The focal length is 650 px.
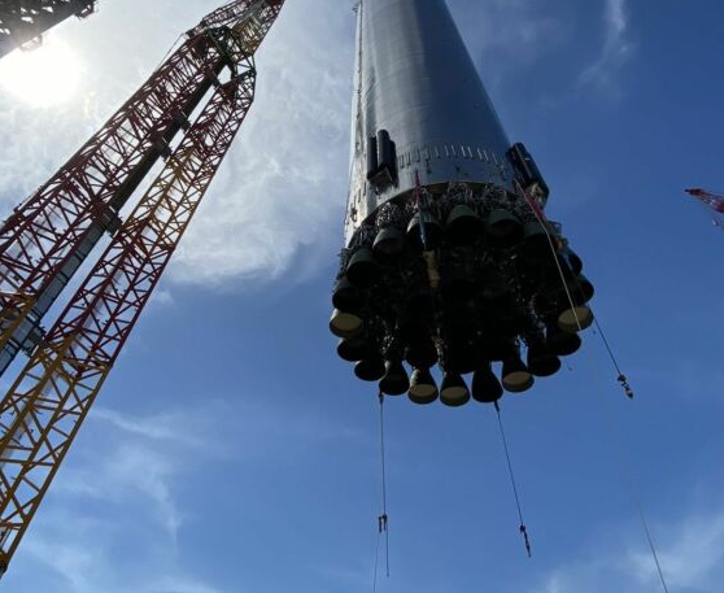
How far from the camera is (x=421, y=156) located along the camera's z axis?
22412 mm

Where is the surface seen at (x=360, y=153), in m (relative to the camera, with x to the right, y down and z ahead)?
(-0.07, -5.80, 26.26)

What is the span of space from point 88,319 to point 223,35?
2160 centimetres

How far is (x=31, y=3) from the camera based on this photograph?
2738 cm

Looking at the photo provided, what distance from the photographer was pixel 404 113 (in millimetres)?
24262

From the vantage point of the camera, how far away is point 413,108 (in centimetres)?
2423

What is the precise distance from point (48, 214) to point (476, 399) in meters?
20.4

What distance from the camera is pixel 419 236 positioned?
67.7ft

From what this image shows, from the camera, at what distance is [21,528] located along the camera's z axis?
83.7ft

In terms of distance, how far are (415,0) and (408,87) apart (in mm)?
9063

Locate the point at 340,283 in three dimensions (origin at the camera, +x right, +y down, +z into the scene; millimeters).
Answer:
(-715, -450, 22108)

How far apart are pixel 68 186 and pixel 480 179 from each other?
19.7 m

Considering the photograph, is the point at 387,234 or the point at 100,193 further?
the point at 100,193

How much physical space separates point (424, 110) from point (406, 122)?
83 centimetres

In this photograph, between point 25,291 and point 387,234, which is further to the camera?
point 25,291

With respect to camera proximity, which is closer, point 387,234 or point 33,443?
point 387,234

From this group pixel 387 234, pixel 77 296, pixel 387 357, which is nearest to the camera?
pixel 387 234

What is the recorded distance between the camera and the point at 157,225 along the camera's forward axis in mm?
34121

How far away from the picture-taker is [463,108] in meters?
24.3

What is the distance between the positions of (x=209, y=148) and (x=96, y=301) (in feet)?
41.0

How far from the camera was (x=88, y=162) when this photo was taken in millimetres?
31348

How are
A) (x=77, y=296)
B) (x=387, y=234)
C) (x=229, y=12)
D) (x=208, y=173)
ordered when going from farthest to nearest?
(x=229, y=12), (x=208, y=173), (x=77, y=296), (x=387, y=234)

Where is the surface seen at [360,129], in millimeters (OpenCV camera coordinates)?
(-72, -7106, 27386)
